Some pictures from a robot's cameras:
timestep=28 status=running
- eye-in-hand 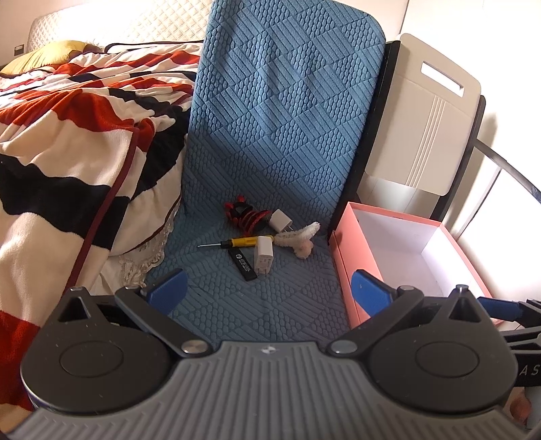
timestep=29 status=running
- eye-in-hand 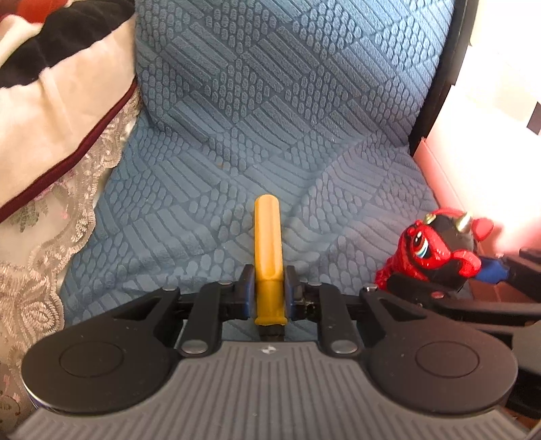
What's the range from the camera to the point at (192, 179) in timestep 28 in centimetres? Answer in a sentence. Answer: Its depth is about 54.3 cm.
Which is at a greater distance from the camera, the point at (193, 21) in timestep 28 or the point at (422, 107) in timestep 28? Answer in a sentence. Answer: That's the point at (193, 21) in timestep 28.
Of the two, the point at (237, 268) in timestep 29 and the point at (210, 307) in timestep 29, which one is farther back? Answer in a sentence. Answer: My answer is the point at (237, 268) in timestep 29.
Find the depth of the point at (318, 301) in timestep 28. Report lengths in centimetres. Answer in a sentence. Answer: It's 45.4 cm away.
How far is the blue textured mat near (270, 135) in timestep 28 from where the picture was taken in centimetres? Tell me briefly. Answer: 50.9 cm or so.
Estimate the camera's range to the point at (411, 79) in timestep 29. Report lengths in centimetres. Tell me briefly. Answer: Around 24.3 cm.
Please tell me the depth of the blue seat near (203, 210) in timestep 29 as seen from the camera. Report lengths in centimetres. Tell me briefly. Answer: 21.3 cm.
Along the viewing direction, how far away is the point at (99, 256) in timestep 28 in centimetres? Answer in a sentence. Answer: That's 24.5 cm.
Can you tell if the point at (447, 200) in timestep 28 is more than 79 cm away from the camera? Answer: No
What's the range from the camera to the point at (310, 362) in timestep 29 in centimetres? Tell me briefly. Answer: Depth: 5.4 cm.
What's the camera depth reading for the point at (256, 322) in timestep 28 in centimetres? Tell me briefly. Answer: 39.1 cm from the camera.
